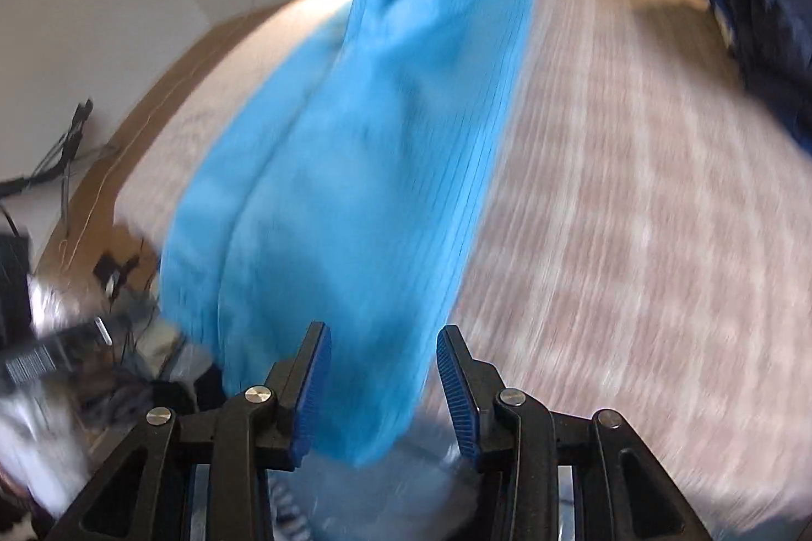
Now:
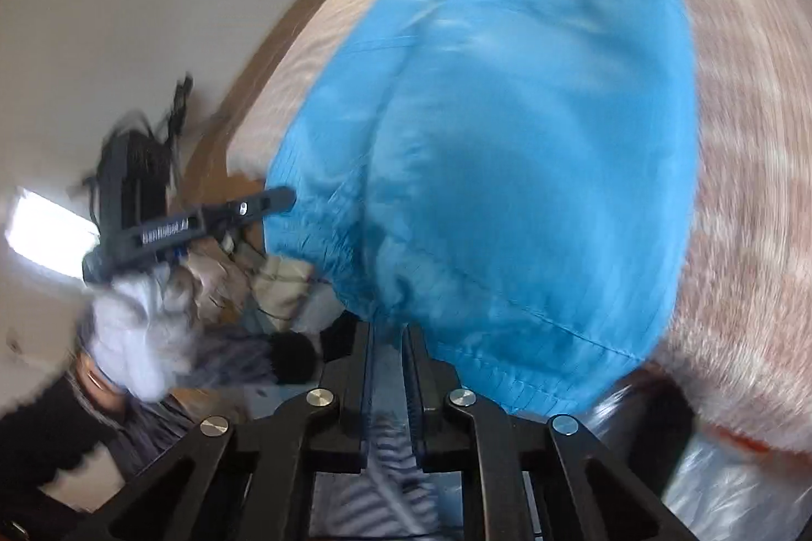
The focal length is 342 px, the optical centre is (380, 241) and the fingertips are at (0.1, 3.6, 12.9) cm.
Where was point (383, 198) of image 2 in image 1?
[232, 288]
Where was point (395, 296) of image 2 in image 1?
[239, 363]
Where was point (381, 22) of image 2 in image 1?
[258, 115]
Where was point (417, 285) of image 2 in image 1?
[253, 358]
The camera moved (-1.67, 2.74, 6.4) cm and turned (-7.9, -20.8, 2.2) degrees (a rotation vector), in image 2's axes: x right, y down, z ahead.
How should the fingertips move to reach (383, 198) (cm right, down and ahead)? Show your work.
Same point in image 1: (232, 288)
Lens distortion: too large to triangulate
Depth ≈ 16.8 cm
Right of the camera = (x − centre x) × depth ÷ focal length = (383 − 380) × 16.8 ÷ 342 = 0.1 cm
Down from the camera = (y − centre y) × depth ÷ focal length = (198 − 241) × 16.8 ÷ 342 = -2.1 cm
Offset = (right, down, depth) − fingertips = (0.1, -2.1, 16.8) − (0.1, 3.6, 12.9) = (0.0, -5.7, 3.9) cm
Between the fingers? no
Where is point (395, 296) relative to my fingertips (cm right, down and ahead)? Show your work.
Same point in image 1: (239, 363)
Lens distortion: too large to triangulate
Depth ≈ 14.6 cm
Right of the camera = (x − centre x) × depth ÷ focal length = (395 − 380) × 14.6 ÷ 342 = 0.6 cm
Down from the camera = (y − centre y) × depth ÷ focal length = (296 − 241) × 14.6 ÷ 342 = 2.3 cm
Offset = (right, down, depth) − fingertips = (0.6, 2.3, 14.6) − (0.1, 3.6, 12.9) = (0.5, -1.3, 1.7) cm
Between the fingers? no
